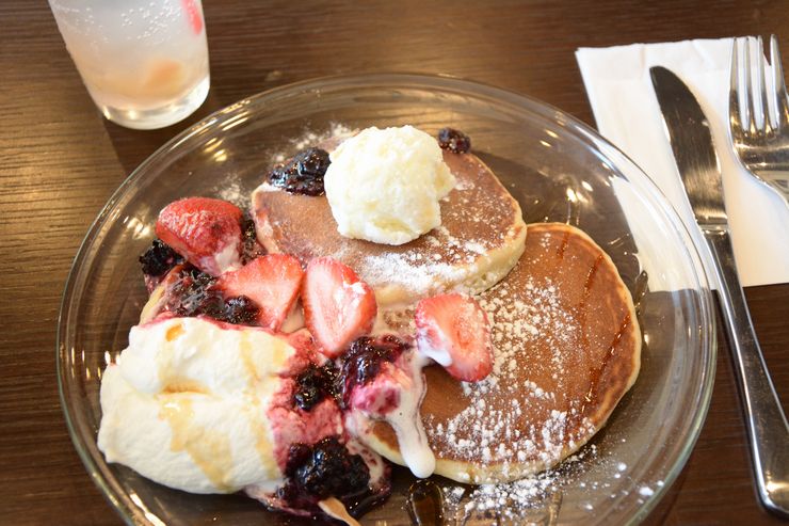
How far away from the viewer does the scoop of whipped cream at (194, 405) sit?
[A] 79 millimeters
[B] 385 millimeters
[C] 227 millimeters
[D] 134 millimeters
[B]
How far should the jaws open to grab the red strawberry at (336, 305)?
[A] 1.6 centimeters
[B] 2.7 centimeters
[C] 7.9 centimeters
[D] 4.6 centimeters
[B]
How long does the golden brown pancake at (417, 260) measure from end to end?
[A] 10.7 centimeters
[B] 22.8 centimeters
[A]
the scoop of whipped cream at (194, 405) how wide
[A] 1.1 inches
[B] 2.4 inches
[B]
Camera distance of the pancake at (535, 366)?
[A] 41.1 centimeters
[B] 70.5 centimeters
[A]
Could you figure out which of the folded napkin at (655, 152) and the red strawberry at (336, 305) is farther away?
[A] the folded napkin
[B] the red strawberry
[A]
